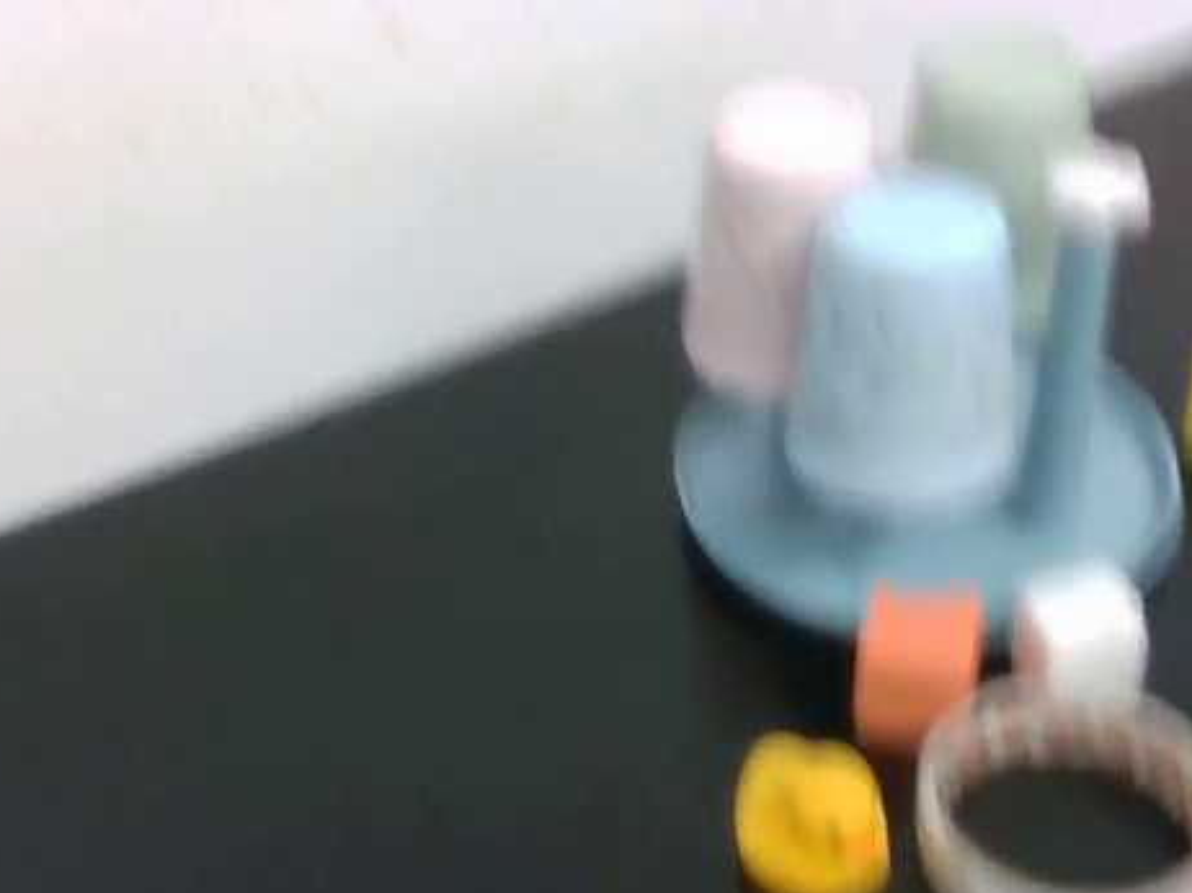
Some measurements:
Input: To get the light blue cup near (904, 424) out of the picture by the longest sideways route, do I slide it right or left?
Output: left
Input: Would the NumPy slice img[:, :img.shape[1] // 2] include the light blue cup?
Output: no
